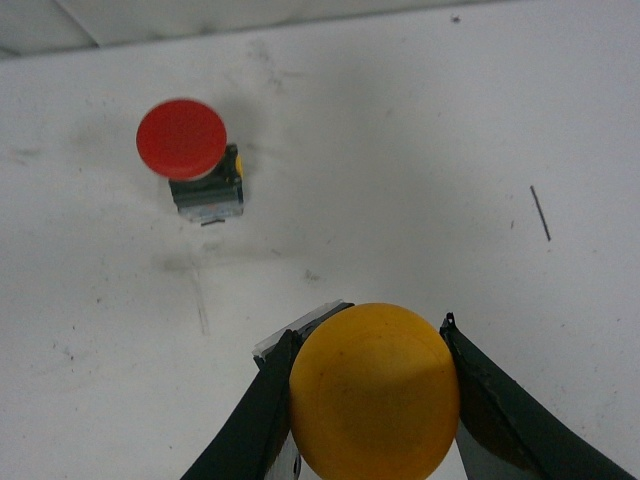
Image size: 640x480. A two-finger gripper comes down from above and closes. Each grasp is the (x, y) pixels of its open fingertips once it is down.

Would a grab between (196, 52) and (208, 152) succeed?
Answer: No

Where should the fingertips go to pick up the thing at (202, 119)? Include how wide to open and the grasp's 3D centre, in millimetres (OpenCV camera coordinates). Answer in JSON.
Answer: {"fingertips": [[139, 192], [250, 140]], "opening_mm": 62, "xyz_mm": [-64, -41, 204]}

